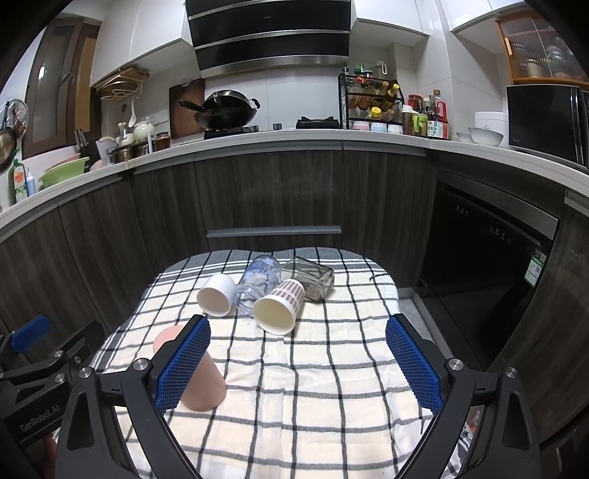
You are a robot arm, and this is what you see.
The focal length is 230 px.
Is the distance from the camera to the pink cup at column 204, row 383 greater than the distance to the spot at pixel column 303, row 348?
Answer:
nope
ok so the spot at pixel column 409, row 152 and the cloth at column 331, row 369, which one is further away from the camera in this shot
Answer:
the spot at pixel column 409, row 152
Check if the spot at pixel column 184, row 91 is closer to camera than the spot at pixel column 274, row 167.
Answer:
nope
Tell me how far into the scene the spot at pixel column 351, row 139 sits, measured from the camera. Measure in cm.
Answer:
74.5 cm
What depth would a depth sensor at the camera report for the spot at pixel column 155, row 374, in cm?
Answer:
6.1 cm
